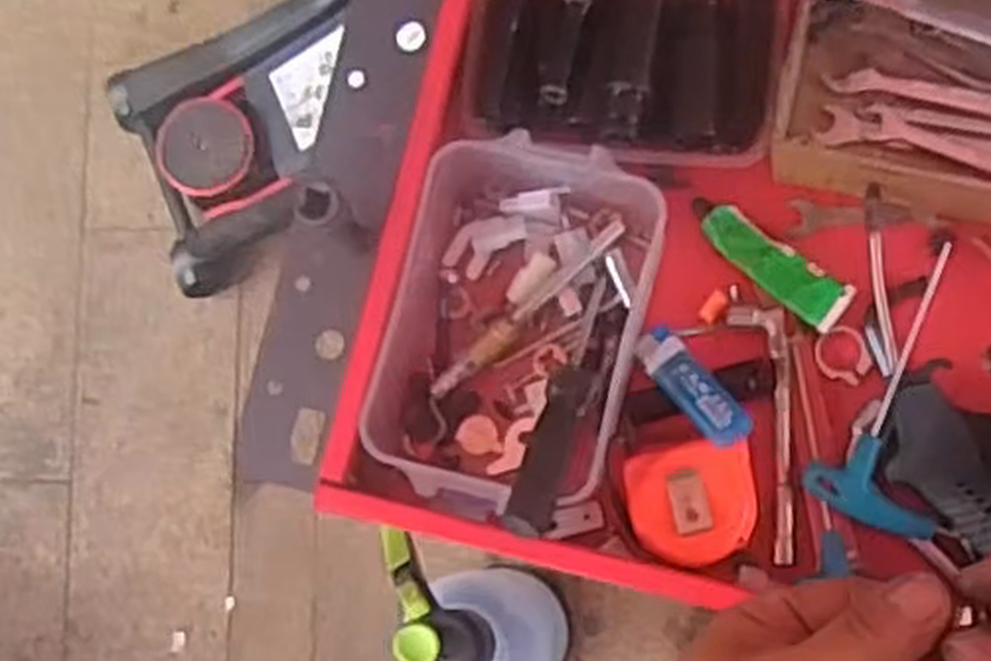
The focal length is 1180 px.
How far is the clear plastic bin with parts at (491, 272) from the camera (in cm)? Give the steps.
Opposite edges: (555, 144), (468, 517)
True size: about 20.2 cm
Size in the image = sqrt((555 - 468)^2 + (517 - 144)^2) = 383 px
Depth = focal length * true size / size in the image = 1180 * 20.2 / 383 = 62.2 cm
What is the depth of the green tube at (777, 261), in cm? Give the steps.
Opposite edges: (698, 213), (845, 313)
True size: about 9.4 cm
Size in the image = sqrt((845 - 698)^2 + (313 - 213)^2) = 178 px
Depth = focal length * true size / size in the image = 1180 * 9.4 / 178 = 62.3 cm
